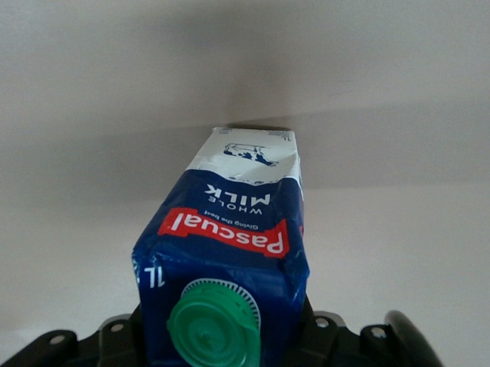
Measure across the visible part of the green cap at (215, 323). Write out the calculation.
Physical size ≈ 3.2 cm
Opposite edges: (166, 323), (258, 323)
Size in the image = 258 − 166 = 92 px
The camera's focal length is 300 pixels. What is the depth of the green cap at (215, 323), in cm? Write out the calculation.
Distance = focal length × physical size ÷ size in the image = 300 × 3.2 ÷ 92 = 10.4 cm
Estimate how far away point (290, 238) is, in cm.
12.3
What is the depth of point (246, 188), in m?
0.17
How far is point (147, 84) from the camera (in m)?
0.27
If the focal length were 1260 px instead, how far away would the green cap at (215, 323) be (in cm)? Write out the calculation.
Distance = focal length × physical size ÷ size in the image = 1260 × 3.2 ÷ 92 = 43.8 cm
